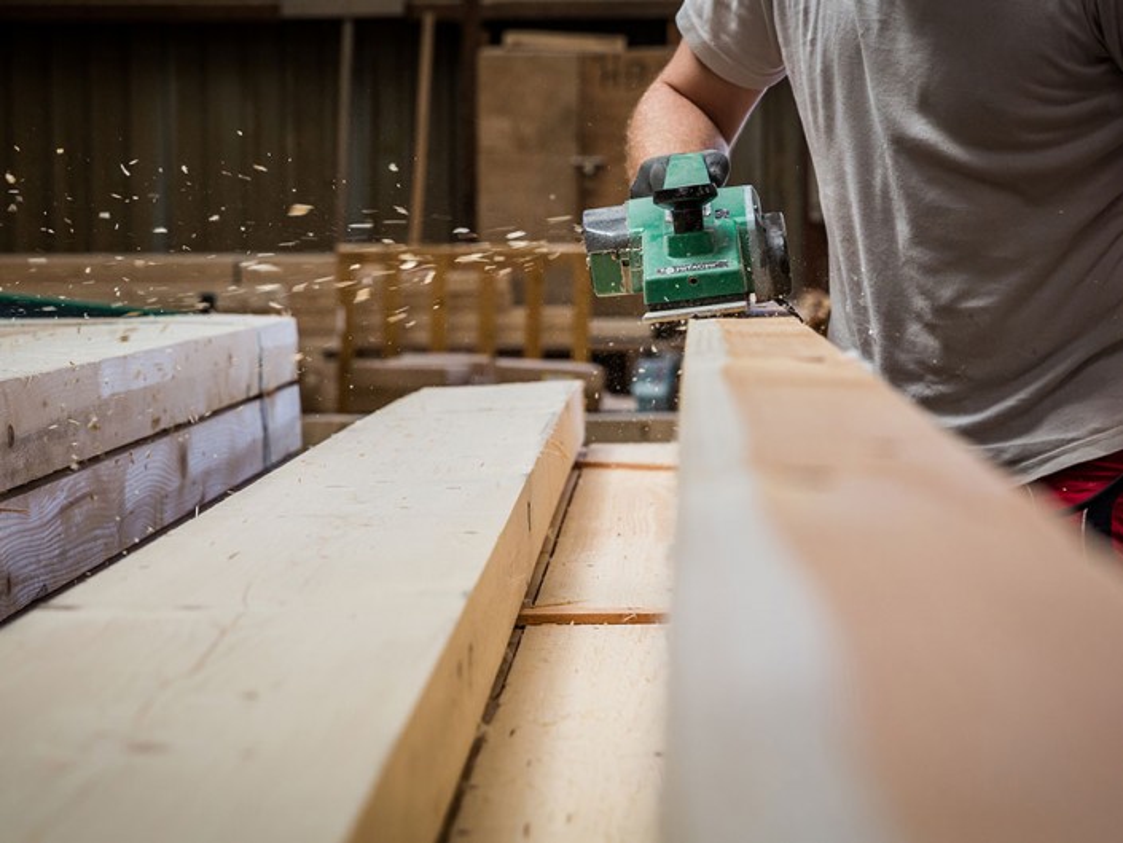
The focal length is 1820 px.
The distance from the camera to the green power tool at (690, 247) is 1.61 meters.
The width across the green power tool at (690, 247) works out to 0.18 meters.
